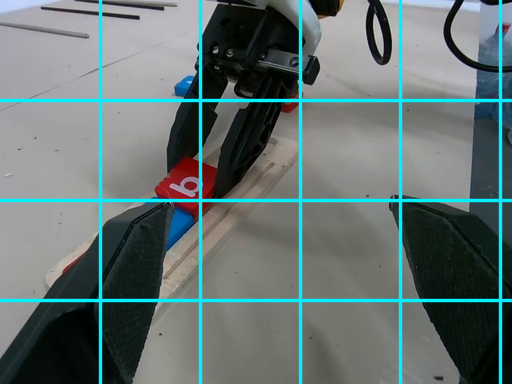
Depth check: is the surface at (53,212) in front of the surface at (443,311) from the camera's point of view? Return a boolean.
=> false
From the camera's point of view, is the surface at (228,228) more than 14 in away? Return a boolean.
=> false
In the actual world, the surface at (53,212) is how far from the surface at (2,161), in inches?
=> Estimated: 3.4 in.
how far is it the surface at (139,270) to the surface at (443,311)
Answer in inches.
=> Approximately 2.9 in.
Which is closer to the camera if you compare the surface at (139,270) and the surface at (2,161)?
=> Looks like the surface at (139,270).
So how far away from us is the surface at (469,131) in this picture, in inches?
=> The surface at (469,131) sits about 9.9 in away.
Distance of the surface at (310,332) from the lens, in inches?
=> Estimated at 5.3 in.
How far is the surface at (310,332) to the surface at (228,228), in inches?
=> My estimate is 2.7 in.
